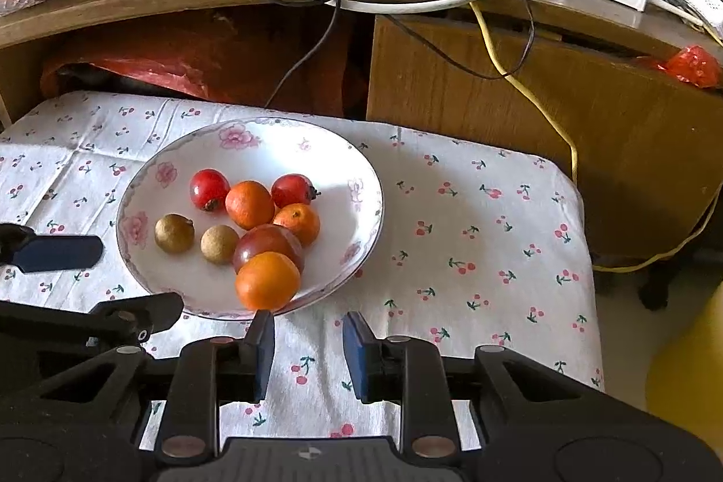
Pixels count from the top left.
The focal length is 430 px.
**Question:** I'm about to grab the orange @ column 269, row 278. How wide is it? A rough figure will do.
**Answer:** 0.03 metres

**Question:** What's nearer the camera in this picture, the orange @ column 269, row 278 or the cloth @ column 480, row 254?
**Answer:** the orange

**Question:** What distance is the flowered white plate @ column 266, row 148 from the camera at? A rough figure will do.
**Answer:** 0.34 metres

